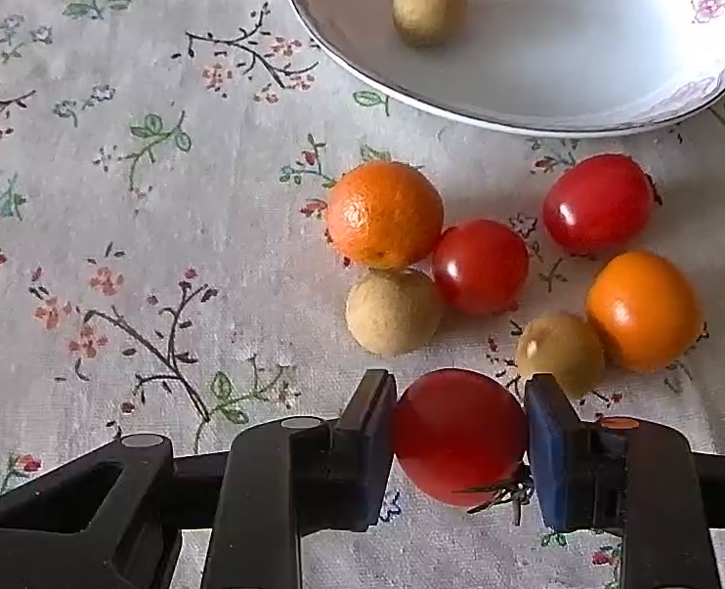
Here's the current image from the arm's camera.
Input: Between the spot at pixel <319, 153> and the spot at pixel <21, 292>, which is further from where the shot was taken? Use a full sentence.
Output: Between the spot at pixel <21, 292> and the spot at pixel <319, 153>, the more distant from the lens is the spot at pixel <319, 153>.
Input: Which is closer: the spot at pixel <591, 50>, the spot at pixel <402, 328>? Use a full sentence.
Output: Between the spot at pixel <591, 50> and the spot at pixel <402, 328>, the one closer to the camera is the spot at pixel <402, 328>.
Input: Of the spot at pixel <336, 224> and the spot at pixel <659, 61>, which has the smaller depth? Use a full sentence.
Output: The nearer to the camera, of the spot at pixel <336, 224> and the spot at pixel <659, 61>, is the spot at pixel <336, 224>.
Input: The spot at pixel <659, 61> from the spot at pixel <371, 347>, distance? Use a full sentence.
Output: The distance separating the spot at pixel <659, 61> and the spot at pixel <371, 347> is roughly 6.5 inches.
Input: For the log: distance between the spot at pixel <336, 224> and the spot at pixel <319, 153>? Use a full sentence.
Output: As the crow flies, the spot at pixel <336, 224> to the spot at pixel <319, 153> is 1.8 inches.
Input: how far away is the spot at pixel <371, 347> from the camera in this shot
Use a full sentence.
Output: From the lens, the spot at pixel <371, 347> is about 7.9 inches away.
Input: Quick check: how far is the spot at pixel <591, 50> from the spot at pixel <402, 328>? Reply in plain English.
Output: Straight-line distance, the spot at pixel <591, 50> to the spot at pixel <402, 328>: 5.8 inches.
